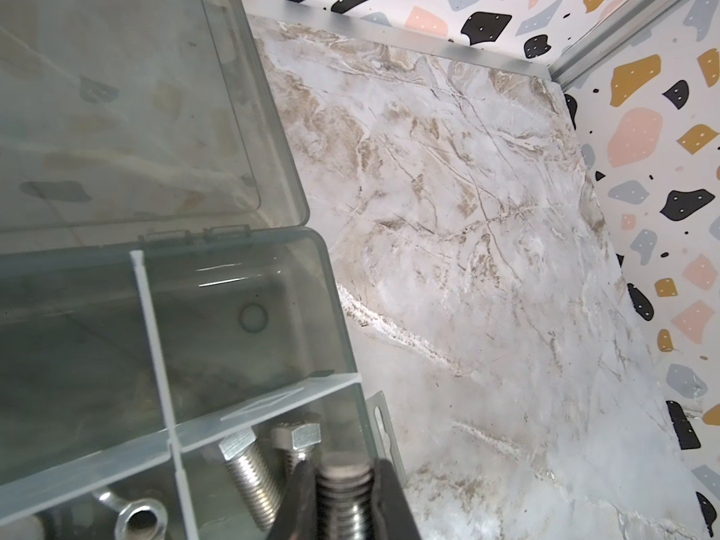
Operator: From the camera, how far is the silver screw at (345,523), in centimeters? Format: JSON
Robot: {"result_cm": 7.3}
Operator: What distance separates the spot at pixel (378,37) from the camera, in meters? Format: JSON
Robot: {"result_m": 0.295}
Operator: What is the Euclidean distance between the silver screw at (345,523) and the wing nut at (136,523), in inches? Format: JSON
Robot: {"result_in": 4.2}
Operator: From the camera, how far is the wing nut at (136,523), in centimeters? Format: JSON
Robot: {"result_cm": 12.7}
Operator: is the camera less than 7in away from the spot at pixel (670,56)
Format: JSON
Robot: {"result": false}
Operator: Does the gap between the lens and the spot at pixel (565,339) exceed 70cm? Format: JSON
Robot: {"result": false}
